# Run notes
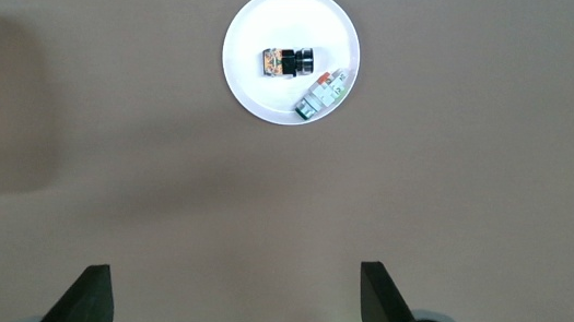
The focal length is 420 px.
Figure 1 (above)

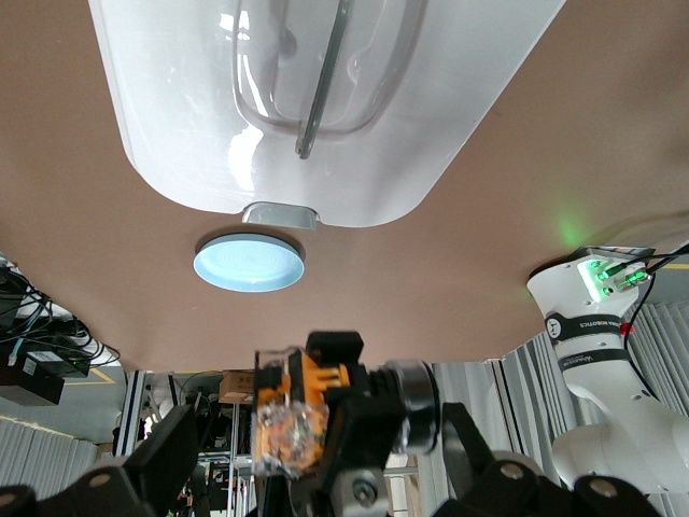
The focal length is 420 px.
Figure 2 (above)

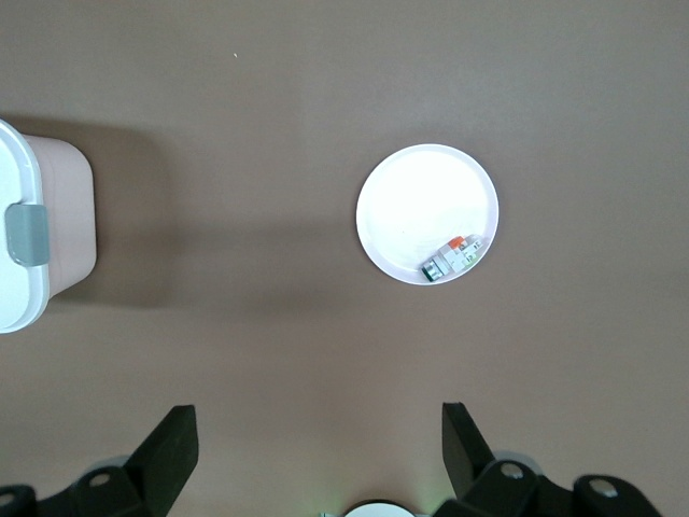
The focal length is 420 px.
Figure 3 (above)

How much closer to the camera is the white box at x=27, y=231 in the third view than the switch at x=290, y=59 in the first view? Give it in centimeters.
13.8 cm
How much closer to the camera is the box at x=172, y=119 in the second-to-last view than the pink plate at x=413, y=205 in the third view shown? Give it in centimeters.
29.4 cm
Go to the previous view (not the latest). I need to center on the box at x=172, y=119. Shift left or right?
left
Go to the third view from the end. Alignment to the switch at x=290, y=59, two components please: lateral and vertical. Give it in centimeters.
5.0 cm right, 9.0 cm up
